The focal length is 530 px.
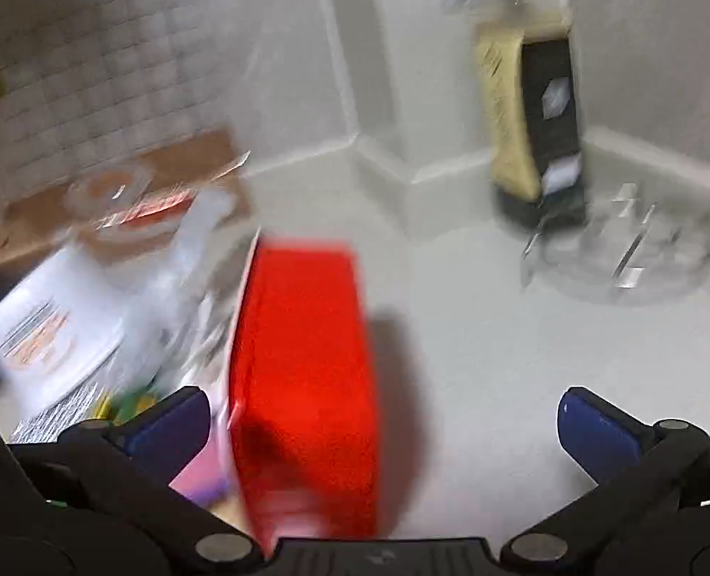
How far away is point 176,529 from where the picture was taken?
63mm

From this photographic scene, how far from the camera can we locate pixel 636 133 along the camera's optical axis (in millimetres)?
425

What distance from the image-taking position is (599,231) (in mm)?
412

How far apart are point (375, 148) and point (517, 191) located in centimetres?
18.6

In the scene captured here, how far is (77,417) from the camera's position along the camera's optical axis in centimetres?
31.3

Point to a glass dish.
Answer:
(628, 252)

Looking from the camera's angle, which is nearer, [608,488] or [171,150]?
[608,488]

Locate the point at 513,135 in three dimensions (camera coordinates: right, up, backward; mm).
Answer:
(132, 128, -423)

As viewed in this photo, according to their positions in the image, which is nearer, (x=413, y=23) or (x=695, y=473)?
(x=695, y=473)

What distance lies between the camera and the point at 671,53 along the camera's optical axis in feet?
1.145

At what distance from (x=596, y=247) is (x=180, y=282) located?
329 millimetres

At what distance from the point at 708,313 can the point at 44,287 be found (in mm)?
453

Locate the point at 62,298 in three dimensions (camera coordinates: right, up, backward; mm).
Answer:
(-208, -9, -341)

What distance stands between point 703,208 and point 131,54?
60.7 centimetres

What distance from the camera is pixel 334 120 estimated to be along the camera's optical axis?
64.7 cm

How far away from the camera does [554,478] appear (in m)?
0.237

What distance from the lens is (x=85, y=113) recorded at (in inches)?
21.99

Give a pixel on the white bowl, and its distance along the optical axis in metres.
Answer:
(47, 331), 0.333 metres

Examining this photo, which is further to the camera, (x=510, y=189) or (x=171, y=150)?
(x=171, y=150)

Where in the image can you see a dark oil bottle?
(535,123)
